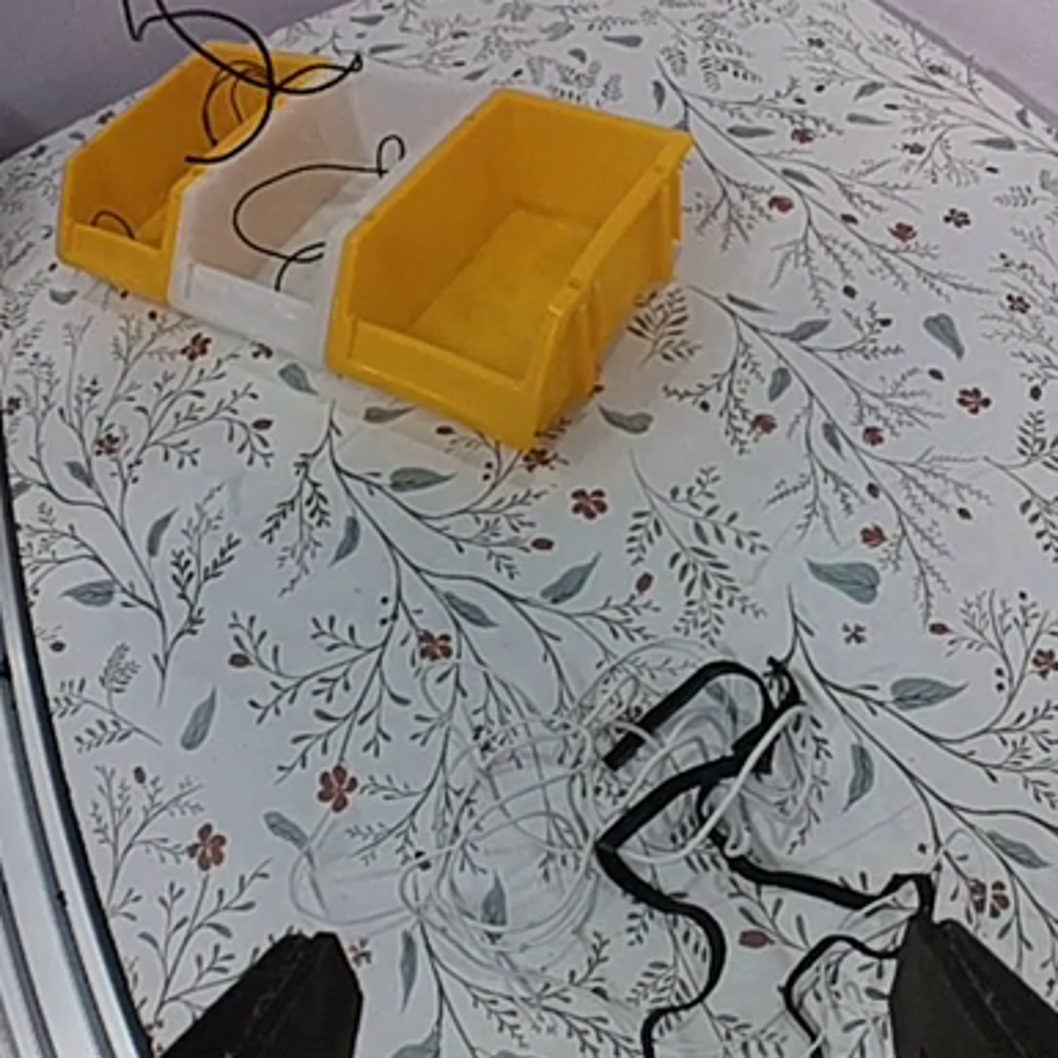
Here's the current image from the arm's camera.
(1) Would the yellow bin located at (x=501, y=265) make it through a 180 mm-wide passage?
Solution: Yes.
